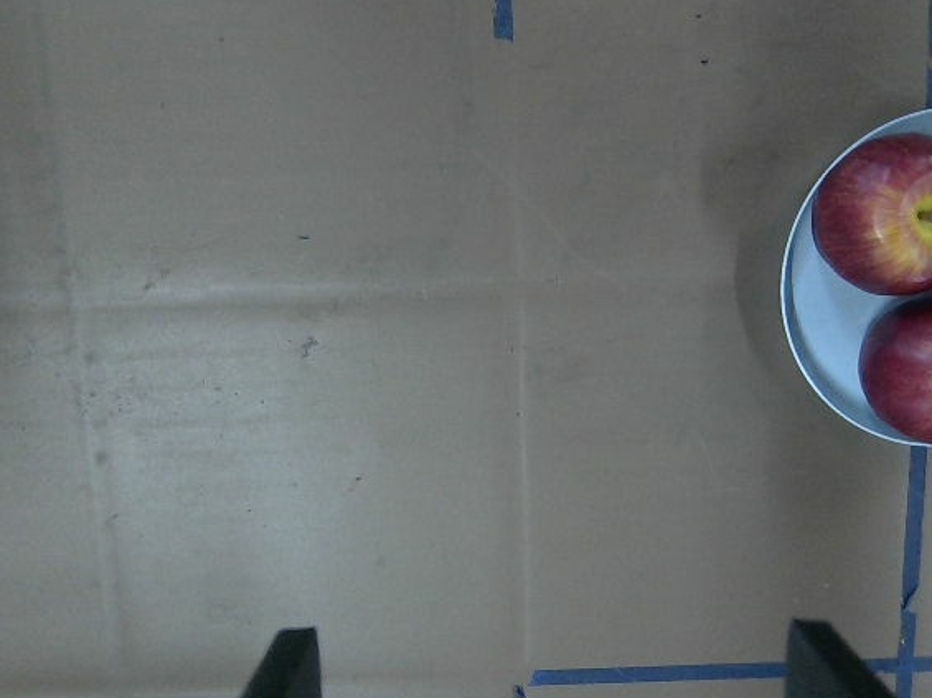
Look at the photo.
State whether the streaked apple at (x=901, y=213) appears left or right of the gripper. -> right
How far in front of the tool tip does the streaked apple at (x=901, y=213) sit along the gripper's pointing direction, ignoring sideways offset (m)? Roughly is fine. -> 0.21 m
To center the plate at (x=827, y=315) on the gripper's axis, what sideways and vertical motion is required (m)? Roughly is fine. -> 0.17 m to the right; 0.06 m up
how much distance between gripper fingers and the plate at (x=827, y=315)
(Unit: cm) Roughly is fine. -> 32 cm
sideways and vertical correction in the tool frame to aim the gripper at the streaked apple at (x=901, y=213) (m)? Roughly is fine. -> 0.17 m to the right; 0.11 m up
